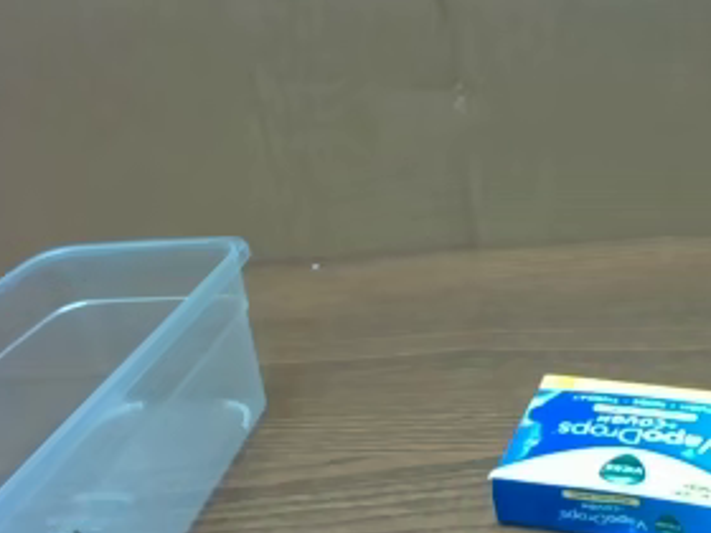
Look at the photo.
Seen from the camera, the surface at column 608, row 465 lies at a depth of 339 mm.
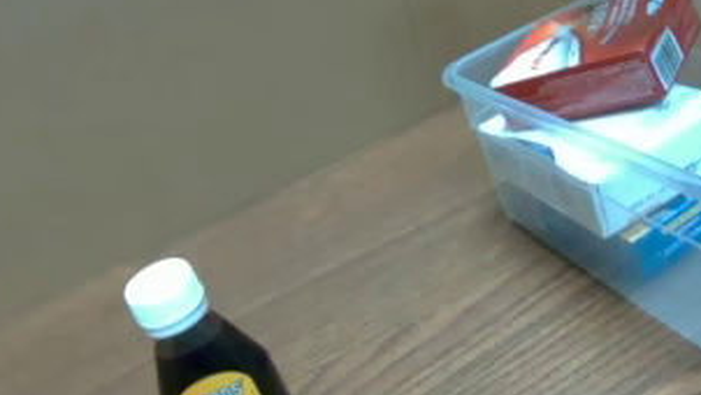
Seen from the camera, the surface at column 172, row 24 lies at a depth of 559 mm.
